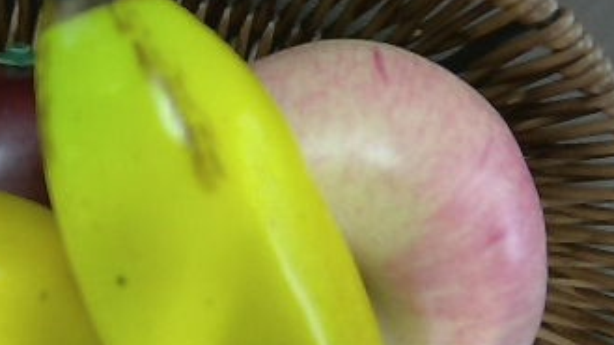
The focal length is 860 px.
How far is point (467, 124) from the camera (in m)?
0.153
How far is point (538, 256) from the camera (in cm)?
15.7
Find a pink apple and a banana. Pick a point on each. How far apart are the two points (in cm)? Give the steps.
Pink apple: at (418, 168), depth ≈ 14.7 cm
Banana: at (206, 248), depth ≈ 11.5 cm
Gap across the image ≈ 3.6 cm
Depth gap = 14.7 - 11.5 = 3.2 cm
Total distance = √(gap across the image² + depth gap²) = √(3.6² + 3.2²) = 4.8 cm
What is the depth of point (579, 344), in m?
0.215
